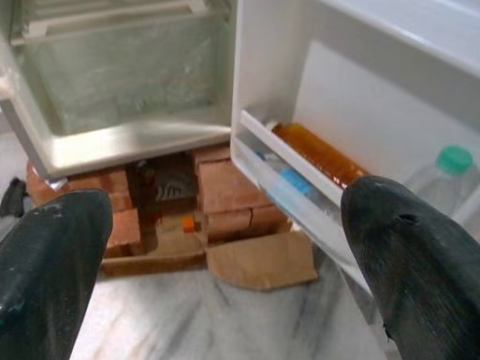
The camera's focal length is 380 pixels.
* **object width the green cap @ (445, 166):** 0.030 meters.
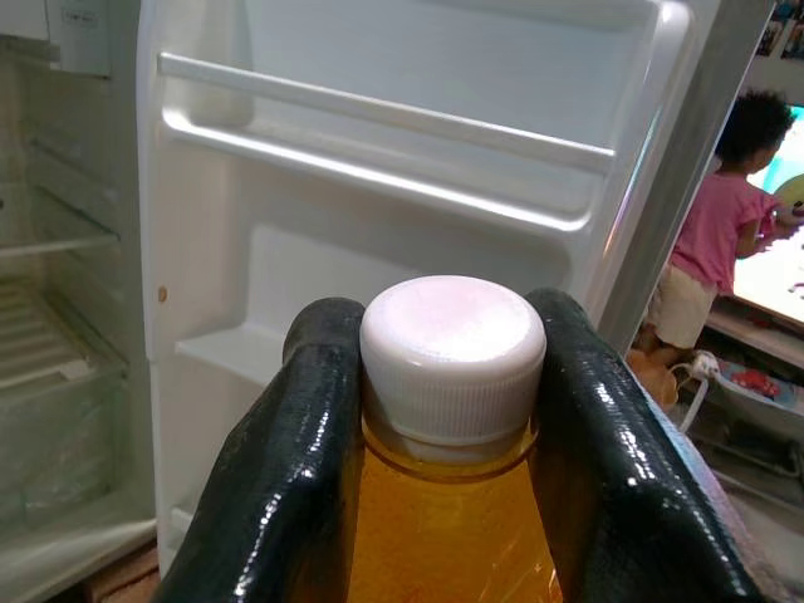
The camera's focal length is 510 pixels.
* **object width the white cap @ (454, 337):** 0.026 meters.
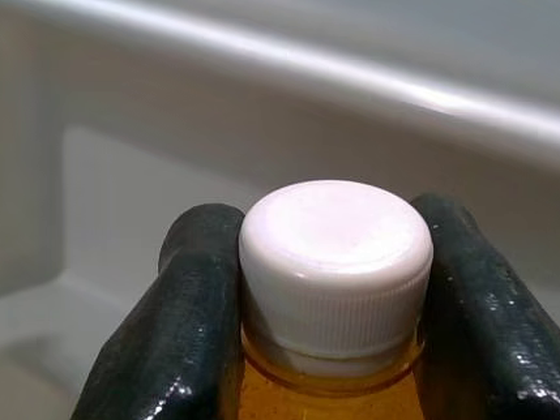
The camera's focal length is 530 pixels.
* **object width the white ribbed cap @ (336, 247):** 0.025 meters.
